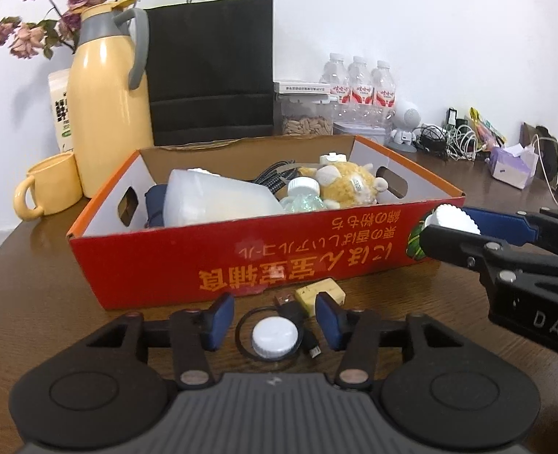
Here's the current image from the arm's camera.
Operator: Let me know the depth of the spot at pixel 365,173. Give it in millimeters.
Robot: 237
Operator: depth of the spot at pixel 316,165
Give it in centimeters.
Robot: 26.7
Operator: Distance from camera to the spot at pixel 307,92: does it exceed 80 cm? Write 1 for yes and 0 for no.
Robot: 0
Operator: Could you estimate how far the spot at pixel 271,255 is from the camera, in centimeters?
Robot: 18.4
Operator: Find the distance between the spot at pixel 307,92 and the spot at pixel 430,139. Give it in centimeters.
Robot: 40.2
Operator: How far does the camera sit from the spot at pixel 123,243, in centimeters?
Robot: 14.9
